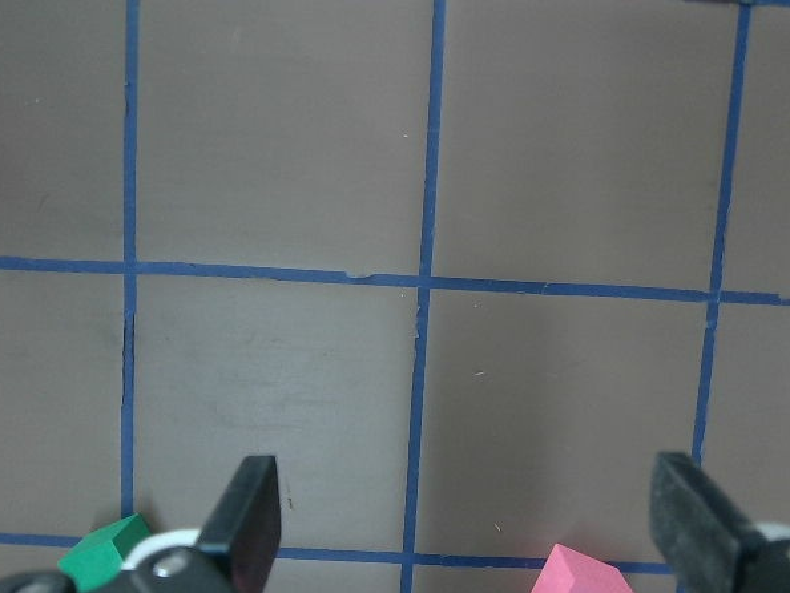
gripper move toward the green cube near 105,552 (cm; use signs: + is right and down and forward): -25.4, 20.0, 26.8
